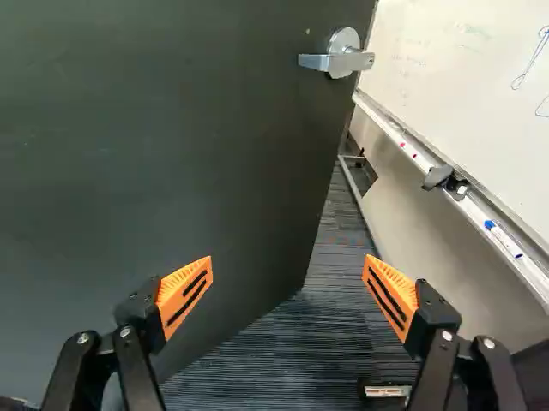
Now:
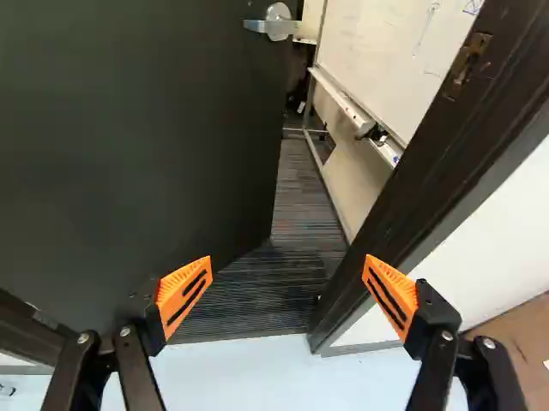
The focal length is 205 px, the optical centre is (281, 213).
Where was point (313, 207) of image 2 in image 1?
[352, 250]
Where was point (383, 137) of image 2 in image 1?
[463, 188]
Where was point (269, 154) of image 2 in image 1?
[312, 206]
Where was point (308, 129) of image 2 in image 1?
[343, 155]
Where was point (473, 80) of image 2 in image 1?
out of view
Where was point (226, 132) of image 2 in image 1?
[264, 190]
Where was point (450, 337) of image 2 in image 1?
on the gripper
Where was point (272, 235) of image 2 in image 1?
[305, 285]
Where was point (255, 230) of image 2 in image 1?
[286, 284]
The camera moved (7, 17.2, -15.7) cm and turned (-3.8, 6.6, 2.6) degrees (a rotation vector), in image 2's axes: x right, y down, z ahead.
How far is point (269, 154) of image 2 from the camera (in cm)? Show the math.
In image 1: (312, 206)
Lens distortion: small
With the camera's turn undone = (312, 206) rotated by (3.8, -6.6, -2.6) degrees = (288, 192)
Shift in y = 192 - 154 = 38 px
Pixels from centre = 192 - 213 = -21 px
Depth = (focal length * move down - pixels from centre * move ahead) / shift = (205 * 17.2 - (-21) * (-15.7)) / 38 = (3526 - 329.7) / 38 = 3196.3 / 38 = 84.1 cm
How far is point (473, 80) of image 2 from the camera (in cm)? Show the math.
In image 1: out of view, so can't triangulate
Depth: about 22.3 cm
